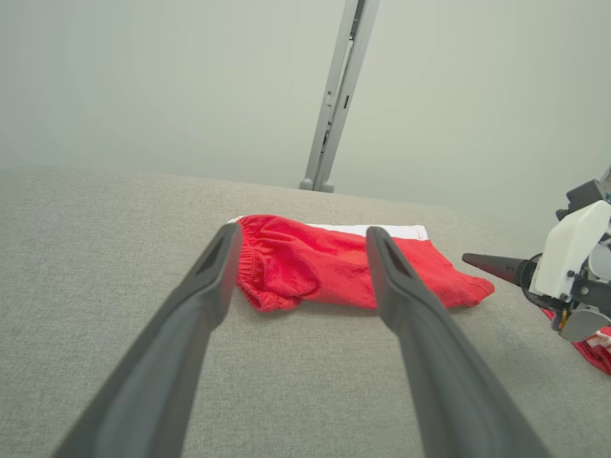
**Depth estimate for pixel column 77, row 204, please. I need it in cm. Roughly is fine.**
The camera is 38 centimetres from pixel column 77, row 204.

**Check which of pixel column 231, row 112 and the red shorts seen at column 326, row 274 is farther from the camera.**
The farther one is pixel column 231, row 112.

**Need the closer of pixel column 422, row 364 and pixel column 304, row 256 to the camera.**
The nearer one is pixel column 422, row 364.

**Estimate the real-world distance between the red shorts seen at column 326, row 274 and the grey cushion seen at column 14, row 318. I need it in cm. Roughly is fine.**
Straight line: 27 centimetres.

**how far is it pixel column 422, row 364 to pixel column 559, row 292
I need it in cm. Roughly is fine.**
Roughly 25 centimetres in a straight line.

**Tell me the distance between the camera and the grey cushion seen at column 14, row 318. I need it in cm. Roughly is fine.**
24 centimetres or so.

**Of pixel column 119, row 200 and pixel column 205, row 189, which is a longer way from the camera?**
Pixel column 205, row 189 is farther.

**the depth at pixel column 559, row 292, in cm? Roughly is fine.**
24 centimetres, roughly.

